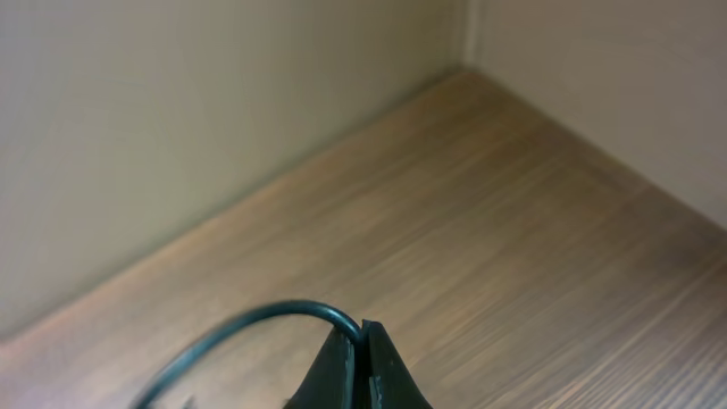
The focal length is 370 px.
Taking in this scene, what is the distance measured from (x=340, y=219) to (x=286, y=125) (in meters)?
0.181

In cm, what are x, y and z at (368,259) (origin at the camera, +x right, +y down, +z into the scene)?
(1.3, 8.3, 54.8)

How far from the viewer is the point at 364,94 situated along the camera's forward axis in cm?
66.5

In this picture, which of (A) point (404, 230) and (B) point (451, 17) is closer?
(A) point (404, 230)

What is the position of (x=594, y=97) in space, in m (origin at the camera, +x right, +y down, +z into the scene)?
(0.348, -0.158, 0.541)

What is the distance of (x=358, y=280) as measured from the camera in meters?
0.534

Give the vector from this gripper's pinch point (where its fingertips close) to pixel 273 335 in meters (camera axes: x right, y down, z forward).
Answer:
(-0.120, 0.148, 0.415)

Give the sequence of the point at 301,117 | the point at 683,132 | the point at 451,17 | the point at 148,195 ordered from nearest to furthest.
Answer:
1. the point at 683,132
2. the point at 148,195
3. the point at 301,117
4. the point at 451,17

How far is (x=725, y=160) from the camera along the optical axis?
0.439 meters

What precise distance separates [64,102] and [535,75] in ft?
2.183

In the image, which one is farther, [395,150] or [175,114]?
[395,150]

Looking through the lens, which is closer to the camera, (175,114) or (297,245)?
(175,114)

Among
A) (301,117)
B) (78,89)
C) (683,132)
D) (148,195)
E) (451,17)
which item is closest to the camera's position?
(78,89)

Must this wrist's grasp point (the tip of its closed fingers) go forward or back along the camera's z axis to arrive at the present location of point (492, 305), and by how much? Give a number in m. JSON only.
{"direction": "forward", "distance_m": 0.386}

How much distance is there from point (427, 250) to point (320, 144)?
0.938 feet

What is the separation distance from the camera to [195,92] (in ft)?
1.611

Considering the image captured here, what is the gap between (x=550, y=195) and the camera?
55.2cm

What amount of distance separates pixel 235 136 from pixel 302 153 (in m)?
0.137

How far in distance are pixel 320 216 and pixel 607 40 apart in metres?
0.474

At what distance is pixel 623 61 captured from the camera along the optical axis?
48.0 cm

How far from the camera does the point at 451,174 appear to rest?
0.606 m

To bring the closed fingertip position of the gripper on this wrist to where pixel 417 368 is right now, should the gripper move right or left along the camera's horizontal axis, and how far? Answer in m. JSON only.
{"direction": "right", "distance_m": 0.072}

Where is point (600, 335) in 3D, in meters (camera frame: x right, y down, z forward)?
(0.289, 0.159, 0.439)

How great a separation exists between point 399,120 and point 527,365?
1.477 ft

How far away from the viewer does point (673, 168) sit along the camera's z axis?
0.496 m

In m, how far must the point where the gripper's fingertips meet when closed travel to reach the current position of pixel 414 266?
0.445

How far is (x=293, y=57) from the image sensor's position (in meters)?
0.537
